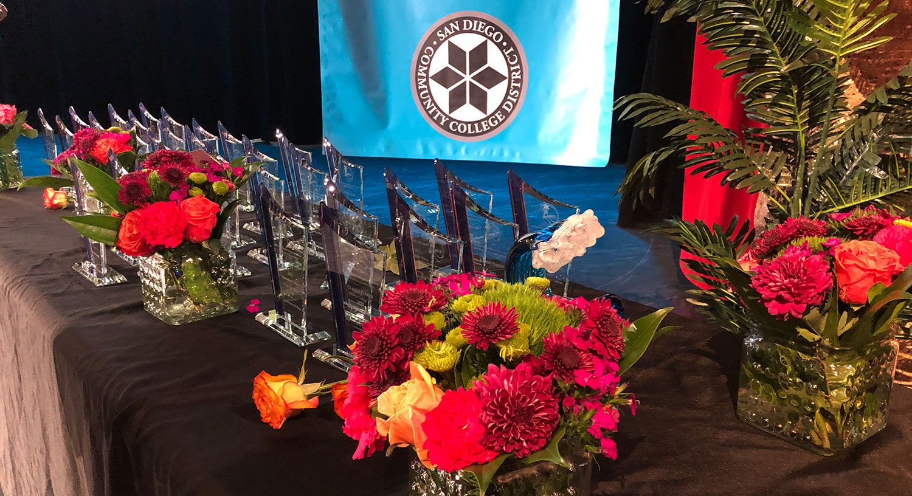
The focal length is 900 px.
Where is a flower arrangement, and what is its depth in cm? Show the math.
Location: (172, 229)
Edge pixels: (143, 158), (214, 315)
Size in the image = √((214 - 143)² + (315 - 158)²) = 172 px
Real size ≈ 25.4 cm
Distance = focal length × real size / size in the image = 900 × 25.4 / 172 = 132.9 cm
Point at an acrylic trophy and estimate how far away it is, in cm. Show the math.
Location: (350, 284)
Edge pixels: (337, 213), (348, 368)
Size in the image = √((348 - 337)² + (368 - 213)²) = 155 px
Real size ≈ 20.7 cm
Distance = focal length × real size / size in the image = 900 × 20.7 / 155 = 120.2 cm
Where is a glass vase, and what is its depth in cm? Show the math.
Location: (815, 389)
Edge pixels: (739, 384), (888, 397)
Size in the image = √((888 - 739)² + (397 - 384)²) = 150 px
Real size ≈ 16.9 cm
Distance = focal length × real size / size in the image = 900 × 16.9 / 150 = 101.4 cm
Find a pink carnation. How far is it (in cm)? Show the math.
Location: (793, 282)
Edge pixels: (760, 297), (829, 264)
Size in the image = √((829 - 760)² + (297 - 264)²) = 76 px
Real size ≈ 8.1 cm
Distance = focal length × real size / size in the image = 900 × 8.1 / 76 = 95.9 cm
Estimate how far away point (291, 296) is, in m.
1.325
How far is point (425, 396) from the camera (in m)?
0.798
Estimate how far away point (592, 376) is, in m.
0.799
